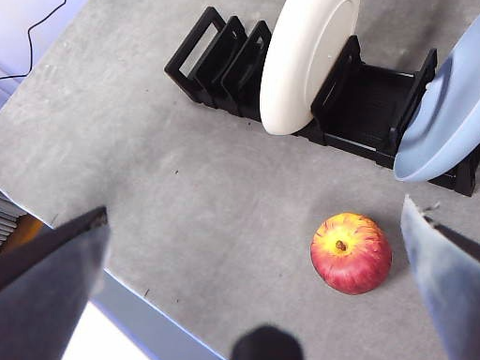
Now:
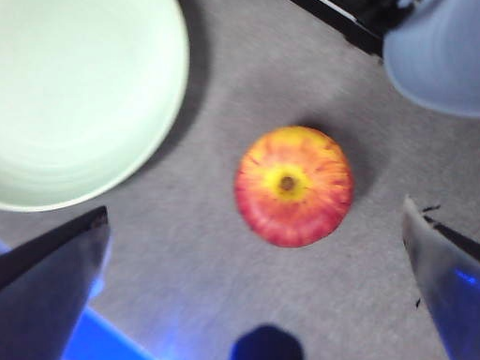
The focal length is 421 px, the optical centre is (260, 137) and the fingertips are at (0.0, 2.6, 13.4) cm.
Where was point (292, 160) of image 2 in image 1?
[340, 230]
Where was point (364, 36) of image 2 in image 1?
[385, 158]
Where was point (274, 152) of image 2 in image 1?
[329, 227]
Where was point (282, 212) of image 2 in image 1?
[338, 261]
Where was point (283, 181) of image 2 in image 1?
[337, 243]
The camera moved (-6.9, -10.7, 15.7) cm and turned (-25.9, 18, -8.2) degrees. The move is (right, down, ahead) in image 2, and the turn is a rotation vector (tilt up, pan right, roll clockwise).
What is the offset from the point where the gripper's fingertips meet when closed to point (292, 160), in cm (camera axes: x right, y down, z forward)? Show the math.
Match in image 1: (340, 230)
Lens distortion: small
Without the rotation = (340, 230) rotated by (25.9, -18, 8.2) degrees = (205, 36)
Disparity in y = 36 - 160 = -124 px
Pixels from centre = 36 - 137 = -101 px
Depth = (focal length * move down - pixels from centre * move ahead) / disparity = (421 * (-10.7) - (-101) * 15.7) / (-124) = (-4504.7 - (-1585.7)) / (-124) = -2919 / (-124) = 23.5 cm
Right of the camera = (x - centre x) * depth / focal length = (292 - 260) * 23.5 / 421 = 1.8 cm
Down from the camera = (y - centre y) * depth / focal length = (160 - 137) * 23.5 / 421 = 1.3 cm
Offset = (right, down, depth) - fingertips = (1.8, 1.3, 23.5) - (0.0, 2.6, 13.4) = (1.8, -1.3, 10.1) cm
Is that point where the fingertips would close? no
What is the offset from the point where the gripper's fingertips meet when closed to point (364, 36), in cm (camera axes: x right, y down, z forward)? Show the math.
Match in image 1: (385, 158)
Lens distortion: small
Without the rotation = (385, 158) rotated by (25.9, -18, 8.2) degrees = (262, -30)
Disparity in x = 262 - 364 = -102 px
Pixels from centre = 262 - 260 = 2 px
Depth = (focal length * move right - pixels from centre * move ahead) / disparity = (421 * (-6.9) - 2 * 15.7) / (-102) = (-2904.9 - 31.4) / (-102) = -2936.3 / (-102) = 28.8 cm
Right of the camera = (x - centre x) * depth / focal length = (364 - 260) * 28.8 / 421 = 7.1 cm
Down from the camera = (y - centre y) * depth / focal length = (36 - 137) * 28.8 / 421 = -6.9 cm
Offset = (right, down, depth) - fingertips = (7.1, -6.9, 28.8) - (0.0, 2.6, 13.4) = (7.1, -9.5, 15.4) cm
Is that point where the fingertips would close? no
